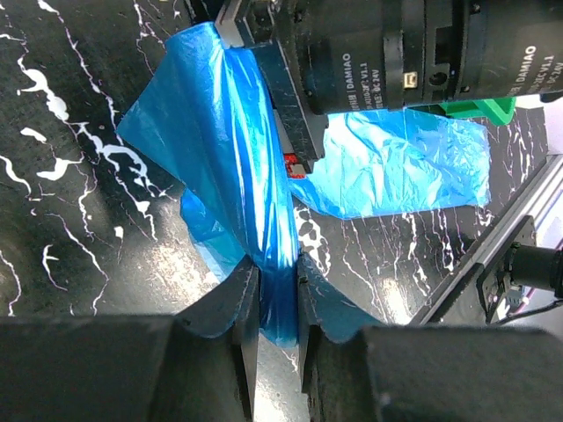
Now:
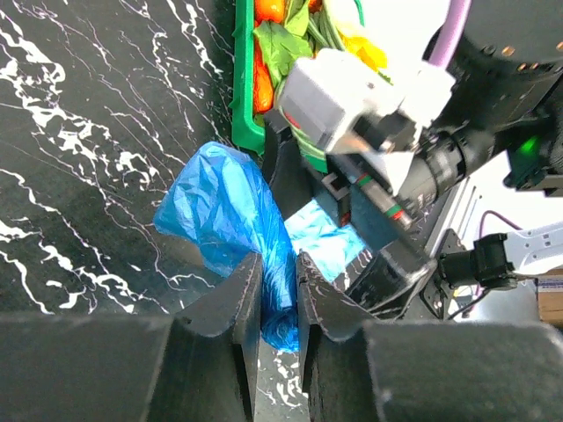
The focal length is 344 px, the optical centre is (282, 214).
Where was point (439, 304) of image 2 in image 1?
[494, 298]
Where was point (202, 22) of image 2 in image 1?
out of view
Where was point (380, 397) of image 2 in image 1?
on the gripper
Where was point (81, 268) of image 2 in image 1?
[82, 124]
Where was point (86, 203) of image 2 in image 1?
[109, 20]
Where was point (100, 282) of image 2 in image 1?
[108, 155]
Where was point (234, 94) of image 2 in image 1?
out of view
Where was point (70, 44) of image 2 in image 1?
out of view
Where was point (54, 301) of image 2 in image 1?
[30, 164]
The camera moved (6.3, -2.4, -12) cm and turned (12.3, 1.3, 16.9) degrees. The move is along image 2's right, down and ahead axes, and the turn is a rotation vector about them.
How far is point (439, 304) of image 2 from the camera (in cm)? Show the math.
Same point in image 1: (494, 298)
Lens distortion: small
Corrected for the turn = (494, 298) rotated by (-12.3, -1.3, -16.9) degrees = (522, 309)
Parallax in x = 522 − 439 = 83 px
Pixels from centre = 522 − 282 = 240 px
Depth = (focal length × move right − pixels from centre × move ahead) / parallax = (344 × 6.3 − 240 × (-12)) / 83 = (2167.2 − (-2880)) / 83 = 5047.2 / 83 = 60.8 cm
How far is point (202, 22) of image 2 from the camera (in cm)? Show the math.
Same point in image 1: out of view, so can't triangulate
Depth by eye ≈ 48.4 cm
